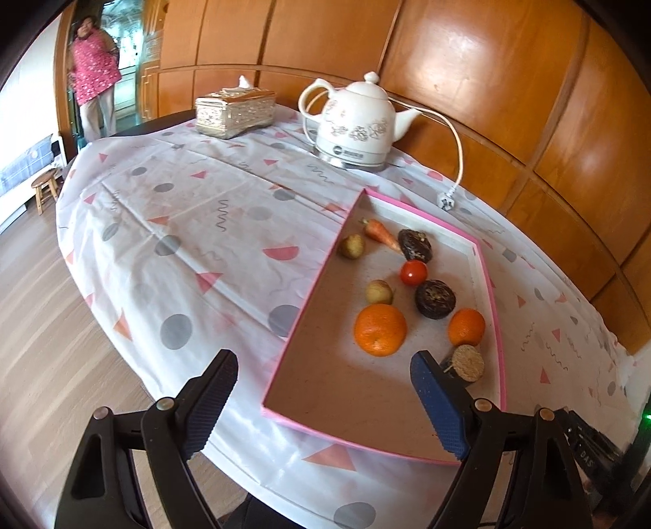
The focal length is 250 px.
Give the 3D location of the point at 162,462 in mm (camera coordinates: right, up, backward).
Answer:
(-42, -46, -42)

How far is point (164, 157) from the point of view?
354 millimetres

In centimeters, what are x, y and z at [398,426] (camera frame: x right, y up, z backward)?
(5.6, -10.6, -15.7)

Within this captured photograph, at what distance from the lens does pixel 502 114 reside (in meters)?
0.318

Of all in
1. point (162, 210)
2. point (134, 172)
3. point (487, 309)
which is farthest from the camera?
point (134, 172)

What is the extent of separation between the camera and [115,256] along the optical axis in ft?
0.655

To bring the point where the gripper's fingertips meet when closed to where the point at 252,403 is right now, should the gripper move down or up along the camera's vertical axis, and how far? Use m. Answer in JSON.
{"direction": "down", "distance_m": 0.048}

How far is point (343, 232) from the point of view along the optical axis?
0.262 metres

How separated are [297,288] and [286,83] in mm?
639

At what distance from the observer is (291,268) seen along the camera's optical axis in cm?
23.9

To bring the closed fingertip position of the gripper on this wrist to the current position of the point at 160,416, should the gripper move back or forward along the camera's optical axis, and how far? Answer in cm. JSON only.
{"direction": "back", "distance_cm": 7.2}

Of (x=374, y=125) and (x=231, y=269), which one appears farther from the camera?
(x=374, y=125)

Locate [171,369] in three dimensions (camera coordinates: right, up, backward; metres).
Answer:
(-0.114, -0.065, -0.155)

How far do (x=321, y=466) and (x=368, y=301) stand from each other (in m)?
0.139

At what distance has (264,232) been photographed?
0.266 metres

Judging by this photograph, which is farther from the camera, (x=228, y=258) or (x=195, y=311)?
(x=228, y=258)

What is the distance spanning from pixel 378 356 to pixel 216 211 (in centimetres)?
24.1

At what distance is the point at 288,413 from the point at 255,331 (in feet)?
0.223

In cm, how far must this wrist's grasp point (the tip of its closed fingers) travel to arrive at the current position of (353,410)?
6.7

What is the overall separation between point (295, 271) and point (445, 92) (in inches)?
19.34

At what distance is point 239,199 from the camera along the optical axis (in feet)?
0.987

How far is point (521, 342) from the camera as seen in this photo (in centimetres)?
24.9

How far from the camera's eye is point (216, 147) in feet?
1.326

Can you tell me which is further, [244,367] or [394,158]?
[394,158]

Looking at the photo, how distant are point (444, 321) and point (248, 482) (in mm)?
230

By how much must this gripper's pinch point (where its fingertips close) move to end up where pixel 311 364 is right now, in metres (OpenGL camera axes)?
(-0.009, -0.025, -0.047)

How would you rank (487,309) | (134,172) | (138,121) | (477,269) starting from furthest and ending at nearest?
(138,121)
(134,172)
(477,269)
(487,309)
